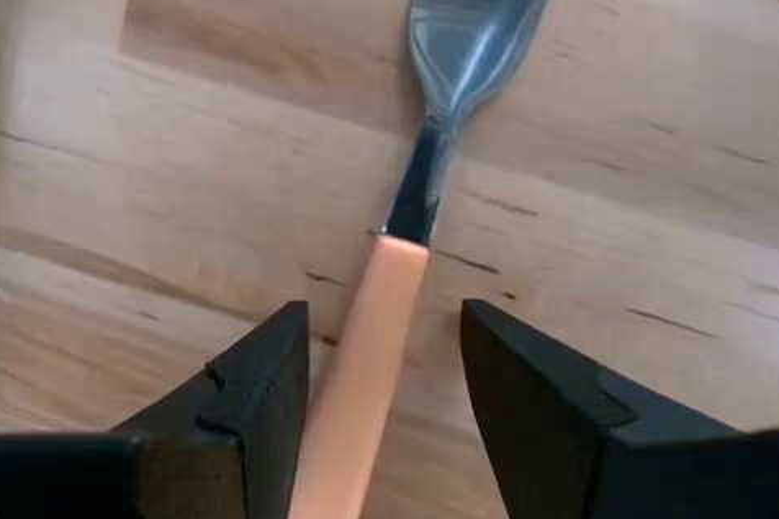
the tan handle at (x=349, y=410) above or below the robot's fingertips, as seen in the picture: below
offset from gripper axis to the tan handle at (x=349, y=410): left 0.009 metres and down 0.017 metres
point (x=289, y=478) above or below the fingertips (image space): below
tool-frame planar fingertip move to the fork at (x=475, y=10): right 0.014 metres and up 0.059 metres
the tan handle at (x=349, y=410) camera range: 0.108 metres
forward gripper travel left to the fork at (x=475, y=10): 0.008 metres
